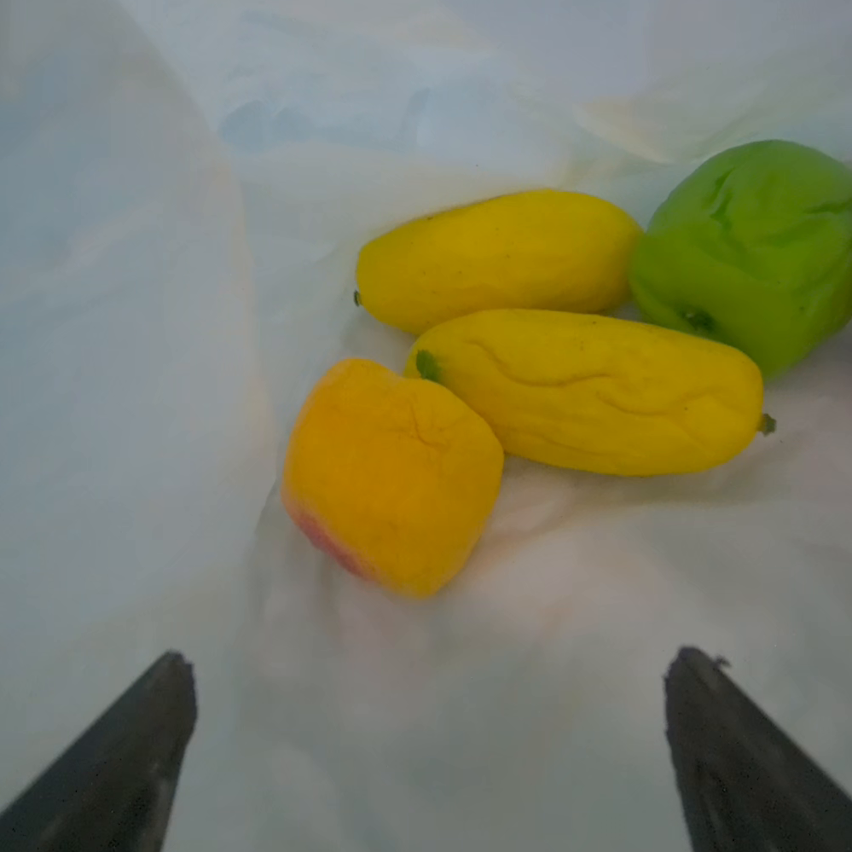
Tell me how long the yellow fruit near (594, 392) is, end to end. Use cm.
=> roughly 11.7 cm
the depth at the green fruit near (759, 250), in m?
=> roughly 0.178 m
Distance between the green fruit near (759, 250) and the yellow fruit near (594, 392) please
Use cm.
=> roughly 6.5 cm
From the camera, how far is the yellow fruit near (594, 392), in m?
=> roughly 0.182 m
